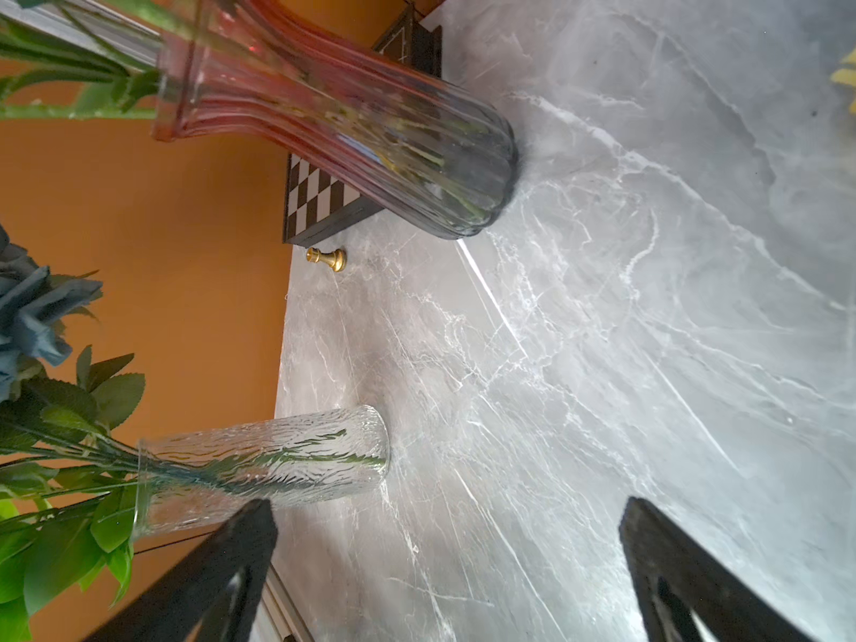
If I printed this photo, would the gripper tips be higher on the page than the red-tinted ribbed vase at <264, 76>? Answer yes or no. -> No.
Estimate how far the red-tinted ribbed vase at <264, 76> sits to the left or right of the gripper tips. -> Close to 0.095 m left.
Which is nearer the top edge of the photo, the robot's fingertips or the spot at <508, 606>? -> The robot's fingertips are nearer the top of the photo than the spot at <508, 606>.
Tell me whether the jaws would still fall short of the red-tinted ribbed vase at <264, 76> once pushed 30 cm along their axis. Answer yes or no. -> No
